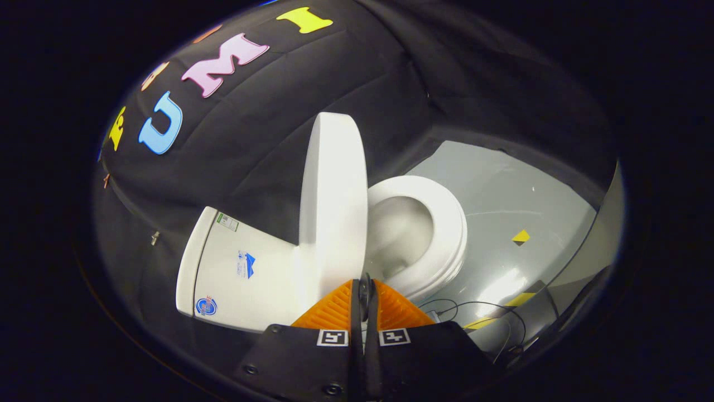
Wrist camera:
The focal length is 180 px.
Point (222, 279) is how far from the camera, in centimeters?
26.6 cm
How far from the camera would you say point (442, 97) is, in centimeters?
70.5 cm
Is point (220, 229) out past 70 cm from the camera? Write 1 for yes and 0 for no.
0
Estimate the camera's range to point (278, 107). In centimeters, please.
56.7 cm
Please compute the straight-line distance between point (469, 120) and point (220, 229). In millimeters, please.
1150 mm
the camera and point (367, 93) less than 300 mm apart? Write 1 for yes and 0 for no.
0
